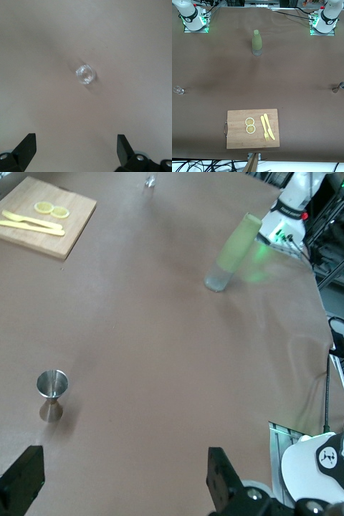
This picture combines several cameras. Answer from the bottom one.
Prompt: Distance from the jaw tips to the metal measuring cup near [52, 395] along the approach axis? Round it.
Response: 27 centimeters ahead.

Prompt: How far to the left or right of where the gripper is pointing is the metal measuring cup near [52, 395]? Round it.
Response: 13 centimeters to the left, roughly.

